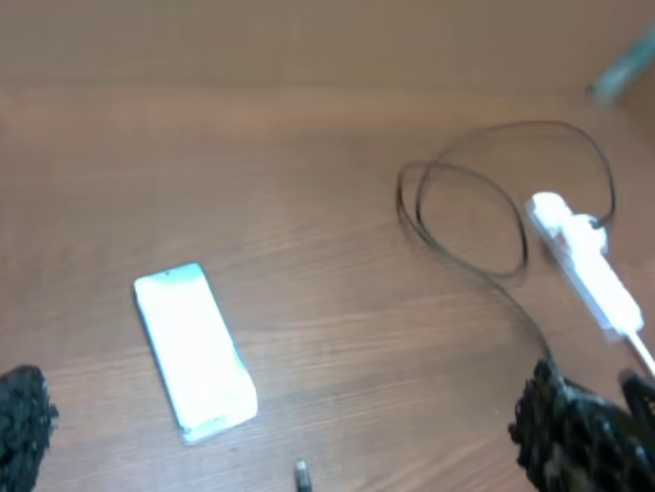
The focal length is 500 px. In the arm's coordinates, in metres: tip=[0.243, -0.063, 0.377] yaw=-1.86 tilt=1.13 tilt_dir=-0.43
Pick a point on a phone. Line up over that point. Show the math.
Phone: at (209, 386)
Where the gripper would land: below the image
Offset right in the image ≈ 0.030 m
Offset up in the image ≈ 0.129 m
Image right, in the arm's axes = (cos(yaw), sin(yaw)) = (cos(-1.86), sin(-1.86)) = (-0.285, -0.958)
Image up, in the arm's axes = (-sin(yaw), cos(yaw)) = (0.958, -0.285)
Move = offset right × image right + offset up × image up = 0.030 × (-0.285, -0.958) + 0.129 × (0.958, -0.285) = (0.115, -0.066) m
New position = tip + move = (0.243, -0.063) + (0.115, -0.066) = (0.358, -0.129) m
Length of the move = √(0.115² + (-0.066)²) = 0.133 m
Lined up before the move (within 0.02 m)? 0.133 ≥ 0.02, so no
